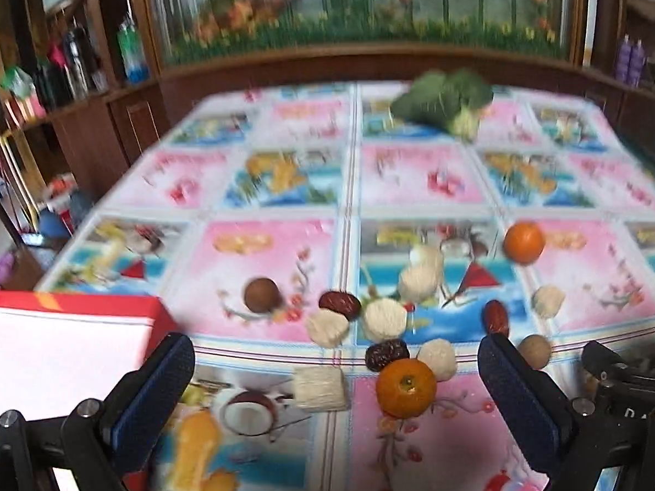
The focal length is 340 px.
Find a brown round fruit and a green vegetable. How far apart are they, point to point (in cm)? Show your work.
Brown round fruit: at (262, 297), depth ≈ 21.9 cm
Green vegetable: at (442, 101), depth ≈ 40.3 cm
Difference across the image ≈ 28.5 cm
Depth difference = 40.3 − 21.9 = 18.4 cm
Total distance = √(difference across the image² + depth difference²) = √(28.5² + 18.4²) = 33.9 cm
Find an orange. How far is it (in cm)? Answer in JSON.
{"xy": [406, 384], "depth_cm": 15.5}
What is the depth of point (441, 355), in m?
0.18
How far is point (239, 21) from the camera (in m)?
1.08
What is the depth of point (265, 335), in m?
0.21
